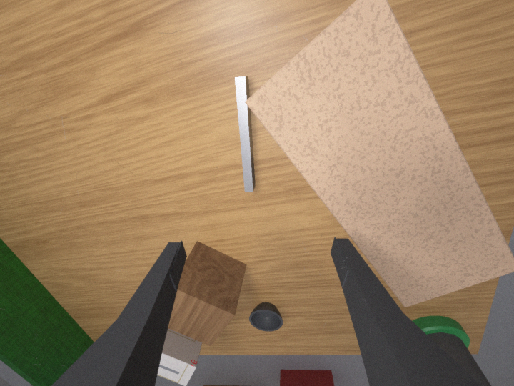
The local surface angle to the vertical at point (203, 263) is 0 degrees.
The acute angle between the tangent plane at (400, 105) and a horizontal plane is 0 degrees.
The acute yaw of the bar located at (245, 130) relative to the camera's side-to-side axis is 87 degrees.
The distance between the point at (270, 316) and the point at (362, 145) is 37.3 cm.
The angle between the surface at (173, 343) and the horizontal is 69 degrees.
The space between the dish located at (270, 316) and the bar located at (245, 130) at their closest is 21.3 cm.
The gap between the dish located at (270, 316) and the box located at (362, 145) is 20.9 cm.
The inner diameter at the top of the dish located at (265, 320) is 4.9 cm.
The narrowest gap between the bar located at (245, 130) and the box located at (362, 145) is 1.9 cm.
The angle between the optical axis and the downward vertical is 28 degrees.
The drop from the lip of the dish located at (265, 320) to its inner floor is 1.8 cm.
